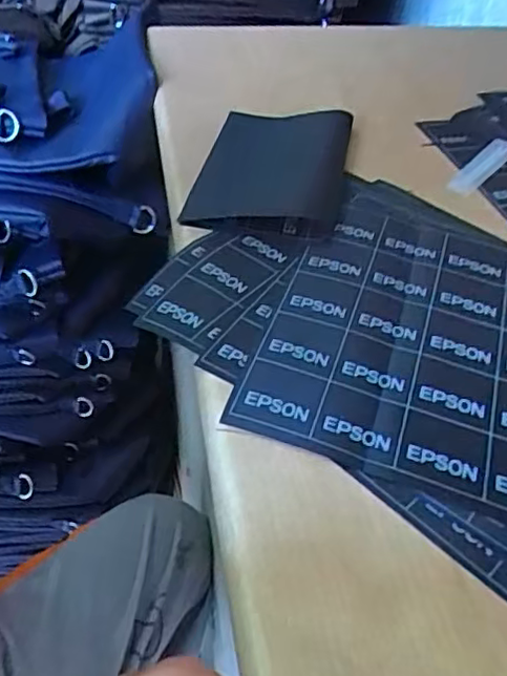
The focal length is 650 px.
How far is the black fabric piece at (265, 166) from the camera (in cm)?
47.0
